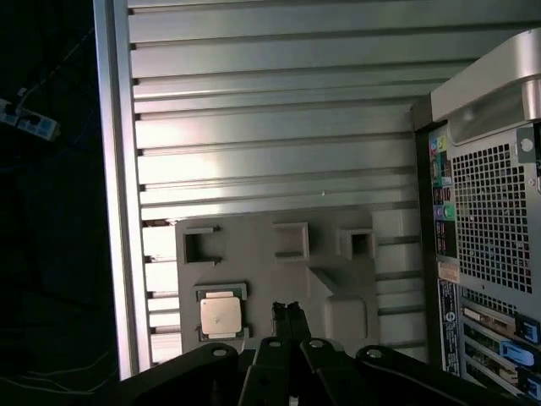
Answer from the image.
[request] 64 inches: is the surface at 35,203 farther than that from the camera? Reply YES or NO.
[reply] NO.
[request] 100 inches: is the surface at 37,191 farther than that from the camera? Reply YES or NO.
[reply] NO.
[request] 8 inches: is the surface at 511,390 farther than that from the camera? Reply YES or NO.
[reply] YES.
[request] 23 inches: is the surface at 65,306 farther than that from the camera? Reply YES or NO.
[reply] YES.
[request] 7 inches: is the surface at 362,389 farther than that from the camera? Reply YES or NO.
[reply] NO.
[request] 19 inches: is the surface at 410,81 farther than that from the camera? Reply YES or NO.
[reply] NO.
